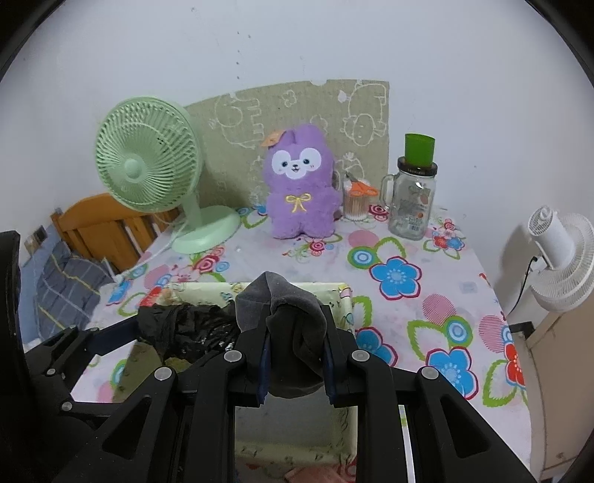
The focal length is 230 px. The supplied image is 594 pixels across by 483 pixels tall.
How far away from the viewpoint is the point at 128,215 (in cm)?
59.8

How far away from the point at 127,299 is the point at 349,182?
497 millimetres

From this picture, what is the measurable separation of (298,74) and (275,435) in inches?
22.12

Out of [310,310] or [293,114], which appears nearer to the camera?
[310,310]

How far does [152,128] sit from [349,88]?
362 millimetres

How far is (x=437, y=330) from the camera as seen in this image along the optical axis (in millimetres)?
243

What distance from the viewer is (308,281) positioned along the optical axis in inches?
13.62

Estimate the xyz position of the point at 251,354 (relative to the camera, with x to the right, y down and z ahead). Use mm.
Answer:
(-16, 37, 79)

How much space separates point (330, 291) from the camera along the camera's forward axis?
207 mm

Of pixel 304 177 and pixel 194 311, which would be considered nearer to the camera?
pixel 194 311

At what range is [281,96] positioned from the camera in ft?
1.256

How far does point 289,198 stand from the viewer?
1.294 feet

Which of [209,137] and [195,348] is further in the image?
[209,137]

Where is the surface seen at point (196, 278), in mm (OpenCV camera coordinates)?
(-175, 43, 377)

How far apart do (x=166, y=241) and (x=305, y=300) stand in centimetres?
50.3

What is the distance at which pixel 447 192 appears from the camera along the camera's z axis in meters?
0.446

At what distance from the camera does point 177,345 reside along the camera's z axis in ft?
0.435
